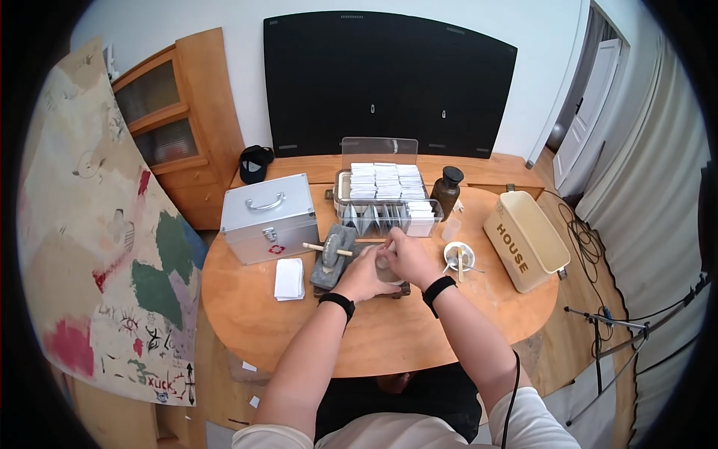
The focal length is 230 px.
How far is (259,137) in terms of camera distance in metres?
1.146

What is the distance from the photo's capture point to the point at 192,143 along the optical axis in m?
0.853

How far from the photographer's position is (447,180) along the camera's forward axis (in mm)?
625

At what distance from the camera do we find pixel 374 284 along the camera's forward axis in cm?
45.0

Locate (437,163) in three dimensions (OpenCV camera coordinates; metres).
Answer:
(0.434, -0.358, 1.369)

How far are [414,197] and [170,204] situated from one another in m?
1.285

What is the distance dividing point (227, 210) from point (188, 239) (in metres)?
1.021

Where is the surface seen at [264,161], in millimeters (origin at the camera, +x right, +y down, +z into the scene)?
(-599, -343, 1209)

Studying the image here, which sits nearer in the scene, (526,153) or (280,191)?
(280,191)

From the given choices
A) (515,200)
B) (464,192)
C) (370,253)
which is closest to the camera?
(370,253)

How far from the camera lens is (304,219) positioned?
51.9 cm

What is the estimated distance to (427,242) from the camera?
67.8cm

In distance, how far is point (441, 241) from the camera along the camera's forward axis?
26.67 inches

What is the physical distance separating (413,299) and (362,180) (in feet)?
1.194

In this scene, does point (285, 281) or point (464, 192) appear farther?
point (464, 192)

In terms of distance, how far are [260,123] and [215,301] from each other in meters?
0.976

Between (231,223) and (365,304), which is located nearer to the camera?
(231,223)

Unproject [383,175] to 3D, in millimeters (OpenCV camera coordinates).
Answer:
(47, -138, 690)

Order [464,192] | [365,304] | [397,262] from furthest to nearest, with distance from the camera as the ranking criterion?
[464,192] > [365,304] > [397,262]

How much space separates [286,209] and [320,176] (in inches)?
26.69

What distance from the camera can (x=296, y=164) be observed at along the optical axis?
121.1cm

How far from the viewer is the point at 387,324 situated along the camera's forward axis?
50.8cm

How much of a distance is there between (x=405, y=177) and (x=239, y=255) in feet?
1.742
